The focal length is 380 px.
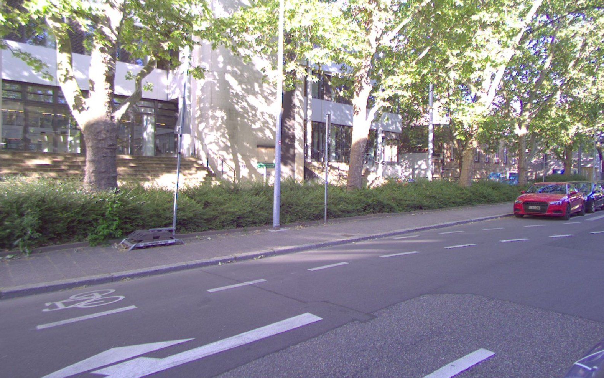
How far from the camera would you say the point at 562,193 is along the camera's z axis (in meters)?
15.2

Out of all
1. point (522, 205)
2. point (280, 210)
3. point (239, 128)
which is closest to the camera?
point (280, 210)

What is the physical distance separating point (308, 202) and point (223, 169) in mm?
8054

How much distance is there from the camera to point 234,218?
9.71 meters

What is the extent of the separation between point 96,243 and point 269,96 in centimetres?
1435

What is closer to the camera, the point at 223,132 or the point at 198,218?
the point at 198,218

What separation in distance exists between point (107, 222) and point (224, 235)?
8.66ft

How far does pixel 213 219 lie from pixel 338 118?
2320 centimetres

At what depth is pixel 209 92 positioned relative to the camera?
1840cm

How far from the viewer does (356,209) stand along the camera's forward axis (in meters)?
13.0

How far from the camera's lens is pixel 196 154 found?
61.5 ft

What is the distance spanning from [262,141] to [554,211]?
1306 centimetres

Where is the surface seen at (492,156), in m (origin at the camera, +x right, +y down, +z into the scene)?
(28.44, -4.67, 58.64)

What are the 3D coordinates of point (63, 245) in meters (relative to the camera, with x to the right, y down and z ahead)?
(-4.47, 1.01, 6.93)

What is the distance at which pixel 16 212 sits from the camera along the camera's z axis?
6.50 m

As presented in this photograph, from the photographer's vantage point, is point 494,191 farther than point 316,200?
Yes

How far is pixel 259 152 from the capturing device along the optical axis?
19.9 meters

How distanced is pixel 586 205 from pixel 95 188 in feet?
60.9

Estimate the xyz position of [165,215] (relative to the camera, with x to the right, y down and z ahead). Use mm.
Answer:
(-3064, 571, 8414)

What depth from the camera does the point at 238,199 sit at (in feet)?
34.9

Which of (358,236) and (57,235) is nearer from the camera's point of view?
(57,235)

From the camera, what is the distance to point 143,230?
762 centimetres

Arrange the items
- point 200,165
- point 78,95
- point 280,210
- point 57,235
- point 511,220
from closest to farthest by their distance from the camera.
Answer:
point 57,235
point 78,95
point 280,210
point 511,220
point 200,165
